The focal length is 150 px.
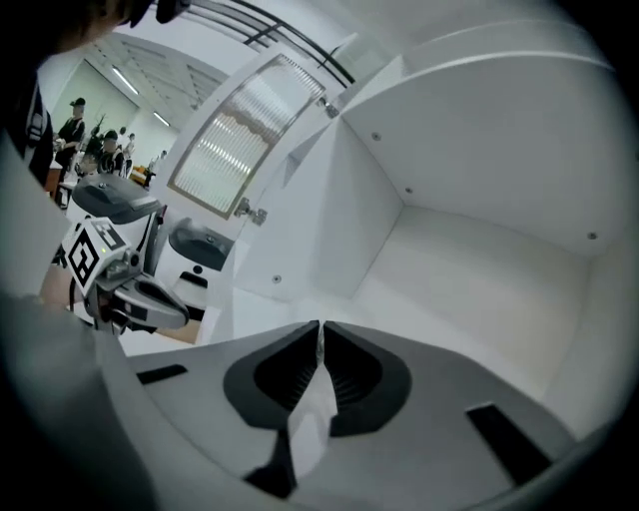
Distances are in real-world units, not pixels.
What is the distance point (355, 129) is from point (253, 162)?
326mm

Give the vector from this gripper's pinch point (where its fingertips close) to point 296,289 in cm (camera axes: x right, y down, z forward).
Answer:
(-4.0, 1.3, 15.0)

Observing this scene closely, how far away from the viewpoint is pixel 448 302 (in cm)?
19.5

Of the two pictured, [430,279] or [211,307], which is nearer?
[430,279]

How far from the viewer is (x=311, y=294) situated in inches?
10.90

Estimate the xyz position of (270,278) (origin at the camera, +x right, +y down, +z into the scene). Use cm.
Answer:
(-8.2, 4.2, 22.6)

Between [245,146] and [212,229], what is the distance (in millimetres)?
264

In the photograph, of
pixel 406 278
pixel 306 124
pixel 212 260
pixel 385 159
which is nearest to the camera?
pixel 385 159

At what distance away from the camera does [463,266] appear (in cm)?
19.6

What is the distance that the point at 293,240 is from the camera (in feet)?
0.740

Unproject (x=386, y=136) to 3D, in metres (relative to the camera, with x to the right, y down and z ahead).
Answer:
(0.095, -0.172, 0.183)

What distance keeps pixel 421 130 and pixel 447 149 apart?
1.62 inches

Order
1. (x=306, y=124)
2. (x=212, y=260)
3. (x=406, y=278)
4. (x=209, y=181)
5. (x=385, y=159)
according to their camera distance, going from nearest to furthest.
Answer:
(x=385, y=159)
(x=406, y=278)
(x=209, y=181)
(x=306, y=124)
(x=212, y=260)

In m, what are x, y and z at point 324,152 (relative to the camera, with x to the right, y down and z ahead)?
(0.003, -0.150, 0.203)

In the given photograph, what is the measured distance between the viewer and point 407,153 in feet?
0.618

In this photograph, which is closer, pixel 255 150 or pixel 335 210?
pixel 335 210

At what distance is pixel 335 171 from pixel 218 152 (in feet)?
1.215

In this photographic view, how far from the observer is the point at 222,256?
2.566ft

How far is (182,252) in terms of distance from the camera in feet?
2.134

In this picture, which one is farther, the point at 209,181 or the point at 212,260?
the point at 212,260

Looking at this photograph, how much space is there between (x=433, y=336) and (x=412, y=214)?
0.250m

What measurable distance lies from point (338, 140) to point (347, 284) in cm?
27.2

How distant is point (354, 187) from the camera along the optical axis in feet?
0.812

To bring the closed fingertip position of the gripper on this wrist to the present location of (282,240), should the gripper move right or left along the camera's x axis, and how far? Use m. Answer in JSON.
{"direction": "left", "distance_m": 0.053}

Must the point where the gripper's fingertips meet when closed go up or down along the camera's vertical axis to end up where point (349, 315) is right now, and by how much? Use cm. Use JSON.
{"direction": "down", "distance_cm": 9.0}

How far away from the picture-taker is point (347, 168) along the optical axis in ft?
0.752

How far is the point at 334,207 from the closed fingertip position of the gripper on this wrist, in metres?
0.188
